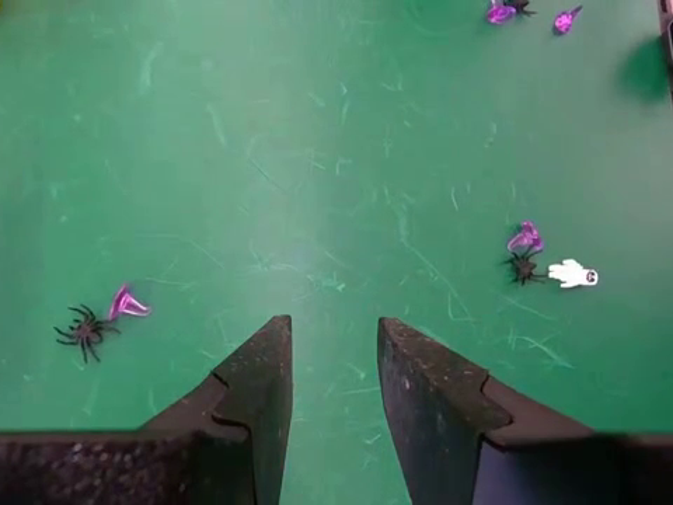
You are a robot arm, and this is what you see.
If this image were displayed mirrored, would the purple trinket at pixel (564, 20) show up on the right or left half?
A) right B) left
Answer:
B
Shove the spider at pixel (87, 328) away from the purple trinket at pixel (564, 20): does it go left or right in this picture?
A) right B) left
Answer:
B
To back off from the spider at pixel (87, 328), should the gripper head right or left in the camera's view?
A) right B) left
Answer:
A
